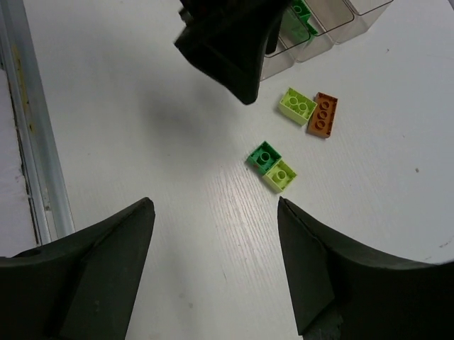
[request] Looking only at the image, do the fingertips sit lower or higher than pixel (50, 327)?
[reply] Higher.
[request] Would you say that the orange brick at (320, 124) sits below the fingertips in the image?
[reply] No.
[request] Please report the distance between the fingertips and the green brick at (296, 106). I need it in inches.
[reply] 11 inches.
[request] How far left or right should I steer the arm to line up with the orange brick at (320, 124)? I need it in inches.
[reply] Right by 6 inches.
